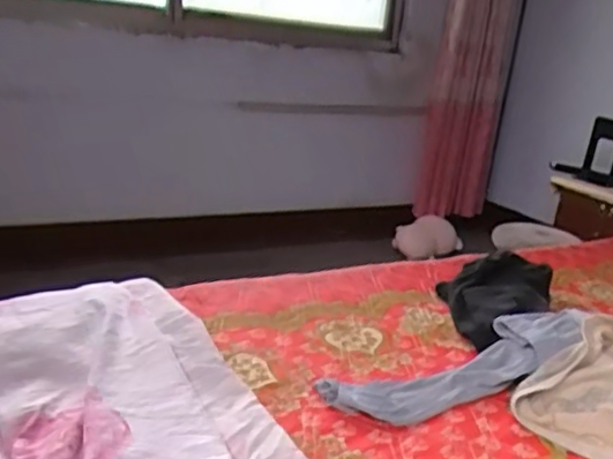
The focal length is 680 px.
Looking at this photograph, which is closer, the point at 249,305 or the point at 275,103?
the point at 249,305

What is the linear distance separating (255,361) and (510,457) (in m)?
0.385

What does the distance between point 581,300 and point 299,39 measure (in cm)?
148.4

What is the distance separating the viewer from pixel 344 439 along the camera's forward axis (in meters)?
0.873

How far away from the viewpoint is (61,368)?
90.5 cm

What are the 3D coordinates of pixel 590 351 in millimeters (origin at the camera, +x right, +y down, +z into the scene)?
(436, 187, 1037)

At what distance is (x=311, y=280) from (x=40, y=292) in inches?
20.69

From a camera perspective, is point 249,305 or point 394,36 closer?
point 249,305

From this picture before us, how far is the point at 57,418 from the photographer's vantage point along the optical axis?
81.2 cm

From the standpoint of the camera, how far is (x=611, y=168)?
8.716ft

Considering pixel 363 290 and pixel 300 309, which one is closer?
pixel 300 309

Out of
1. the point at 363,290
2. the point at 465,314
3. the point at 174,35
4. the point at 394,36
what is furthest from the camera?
the point at 394,36

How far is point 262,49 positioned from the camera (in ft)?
8.142

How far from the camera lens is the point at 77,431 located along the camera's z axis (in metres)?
0.779

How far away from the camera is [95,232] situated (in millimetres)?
2520

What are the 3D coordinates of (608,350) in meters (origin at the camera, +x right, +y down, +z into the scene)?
(0.505, 0.202, 1.129)

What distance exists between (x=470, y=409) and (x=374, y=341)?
22.5 centimetres

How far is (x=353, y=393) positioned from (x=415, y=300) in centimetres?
45.6

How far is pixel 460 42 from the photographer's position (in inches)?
110.23

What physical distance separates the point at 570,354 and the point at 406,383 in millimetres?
261

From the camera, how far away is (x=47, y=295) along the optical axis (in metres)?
1.129

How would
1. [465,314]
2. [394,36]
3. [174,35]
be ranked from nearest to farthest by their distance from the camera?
[465,314] → [174,35] → [394,36]

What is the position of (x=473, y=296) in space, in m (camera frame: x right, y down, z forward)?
(0.312, 0.126, 1.265)
